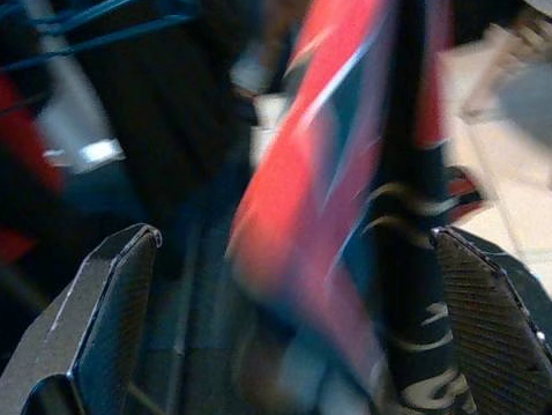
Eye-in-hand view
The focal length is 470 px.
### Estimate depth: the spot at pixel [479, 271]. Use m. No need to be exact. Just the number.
0.09

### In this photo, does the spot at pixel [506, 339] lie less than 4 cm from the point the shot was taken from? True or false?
False

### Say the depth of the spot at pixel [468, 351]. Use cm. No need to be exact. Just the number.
10

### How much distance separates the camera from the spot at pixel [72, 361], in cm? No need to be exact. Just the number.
7

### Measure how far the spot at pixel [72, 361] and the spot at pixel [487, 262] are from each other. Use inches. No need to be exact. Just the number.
3

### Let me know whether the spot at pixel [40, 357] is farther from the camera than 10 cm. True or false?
False

